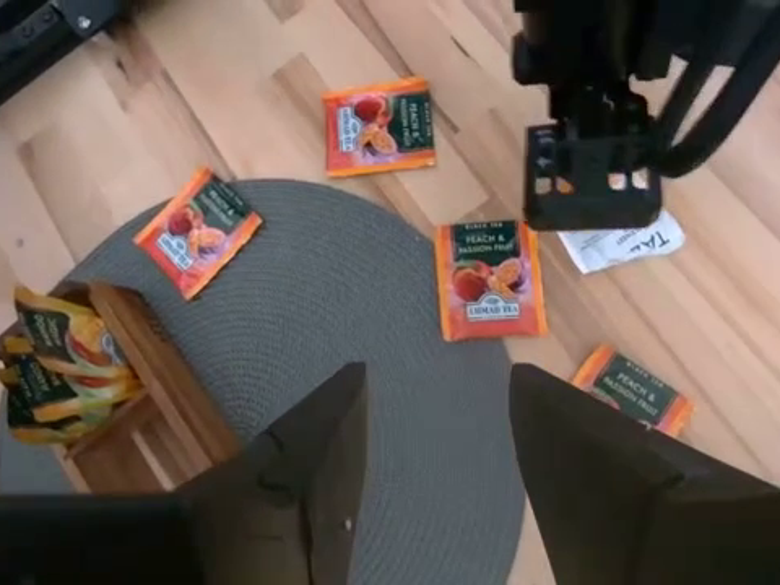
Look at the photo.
If you counted objects on each side of the photo's vertical midline, which side's count, left or right, would leave out the orange peach-and-passion-fruit tea sachet near <200, 229>?
Answer:
right
If the photo were rotated 180 degrees, would the white Tazo sachet near <602, 249> be to the right or left of the orange peach-and-passion-fruit tea sachet near <200, 229>?
Answer:
left
